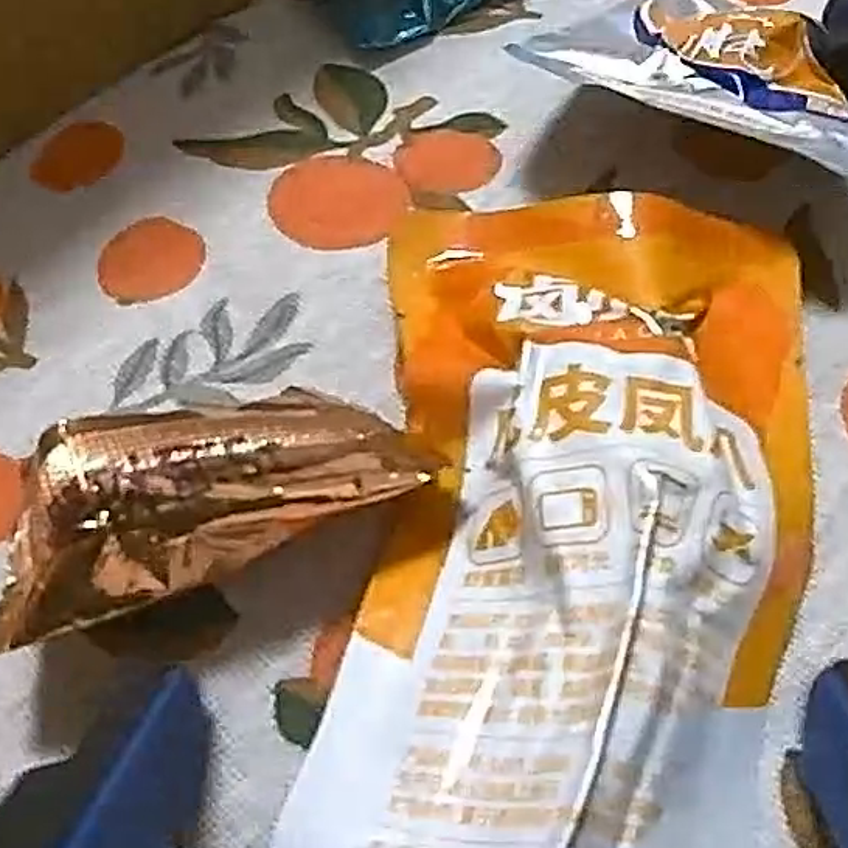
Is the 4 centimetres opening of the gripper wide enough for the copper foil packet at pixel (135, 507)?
Yes
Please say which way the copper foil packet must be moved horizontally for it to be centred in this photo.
Right
